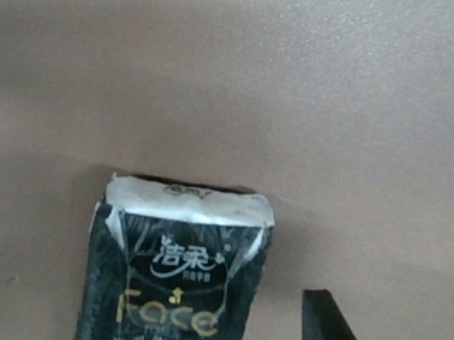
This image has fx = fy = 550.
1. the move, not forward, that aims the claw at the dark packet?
6 mm right and 1 mm down to line up with the dark packet.
